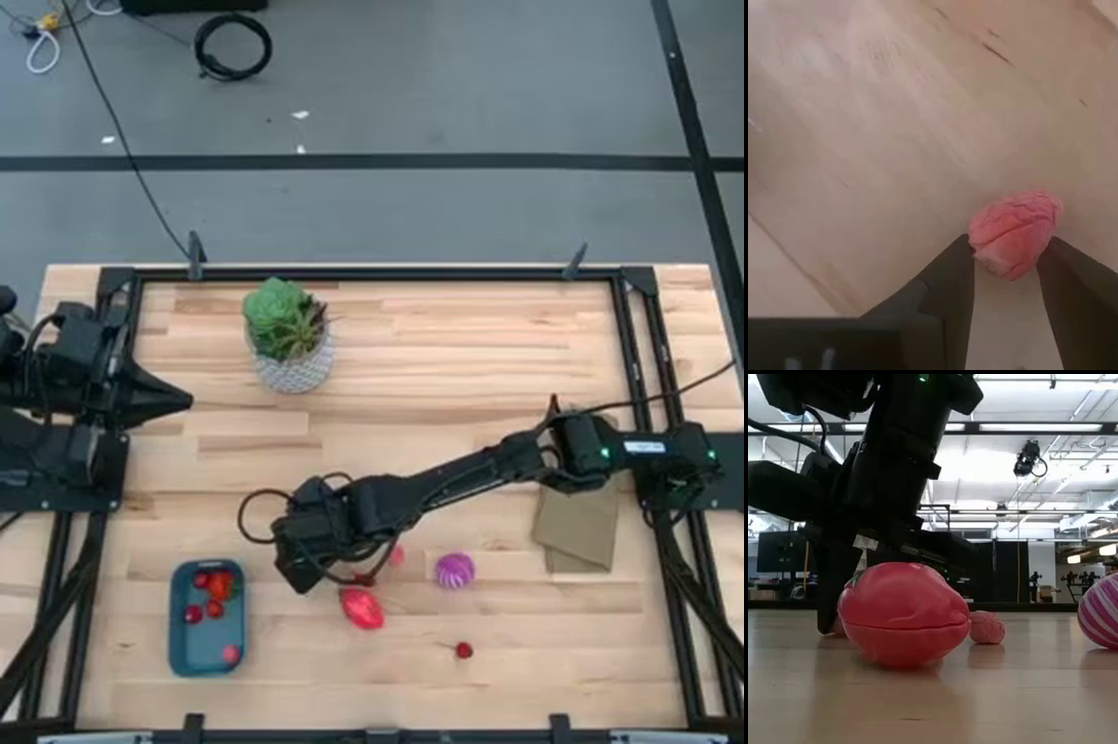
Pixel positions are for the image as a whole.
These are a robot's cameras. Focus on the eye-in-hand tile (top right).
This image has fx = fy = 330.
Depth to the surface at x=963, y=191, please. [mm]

111 millimetres

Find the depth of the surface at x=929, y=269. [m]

0.077 metres

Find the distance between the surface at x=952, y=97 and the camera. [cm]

11.2 centimetres

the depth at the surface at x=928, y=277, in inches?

2.9 inches

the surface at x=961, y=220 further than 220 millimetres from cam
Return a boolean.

false

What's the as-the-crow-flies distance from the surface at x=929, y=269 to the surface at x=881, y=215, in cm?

4.7 centimetres

